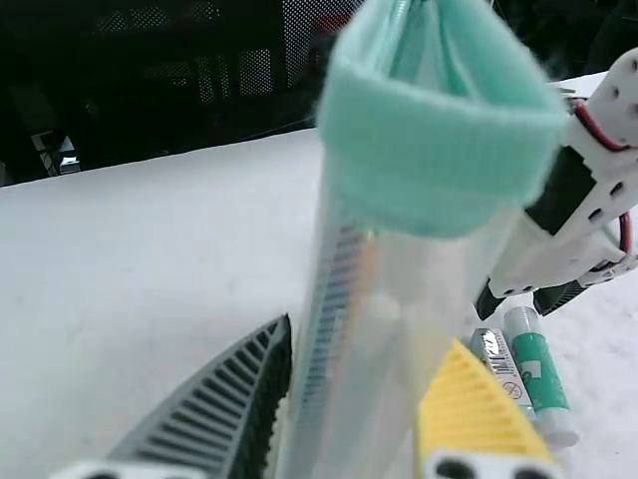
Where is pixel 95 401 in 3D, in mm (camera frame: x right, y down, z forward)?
(-129, 93, 259)

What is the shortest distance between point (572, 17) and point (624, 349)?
131.1 centimetres

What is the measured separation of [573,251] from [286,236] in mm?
221

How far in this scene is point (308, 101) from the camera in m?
0.661

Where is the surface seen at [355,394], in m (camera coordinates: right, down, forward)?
(0.008, 0.035, 0.101)

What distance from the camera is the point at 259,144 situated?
490 millimetres

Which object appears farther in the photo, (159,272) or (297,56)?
(297,56)

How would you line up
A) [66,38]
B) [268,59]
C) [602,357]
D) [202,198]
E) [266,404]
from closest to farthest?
[266,404] → [602,357] → [202,198] → [66,38] → [268,59]

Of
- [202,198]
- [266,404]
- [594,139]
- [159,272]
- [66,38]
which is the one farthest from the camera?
[66,38]

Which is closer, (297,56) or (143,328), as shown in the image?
(143,328)

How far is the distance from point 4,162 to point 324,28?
1.189m

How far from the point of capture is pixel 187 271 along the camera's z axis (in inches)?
13.35

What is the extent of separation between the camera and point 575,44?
1.281 m

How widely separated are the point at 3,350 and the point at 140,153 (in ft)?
1.307

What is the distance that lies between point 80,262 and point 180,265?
0.078m

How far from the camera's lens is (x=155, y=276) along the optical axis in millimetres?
336

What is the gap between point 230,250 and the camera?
1.173ft

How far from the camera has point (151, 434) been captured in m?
0.084

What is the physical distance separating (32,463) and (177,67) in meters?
0.455

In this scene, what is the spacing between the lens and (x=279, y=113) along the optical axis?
2.157ft

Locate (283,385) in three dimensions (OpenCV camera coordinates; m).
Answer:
(-0.010, 0.038, 0.118)

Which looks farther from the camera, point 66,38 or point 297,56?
point 297,56

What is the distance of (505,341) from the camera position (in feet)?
0.895
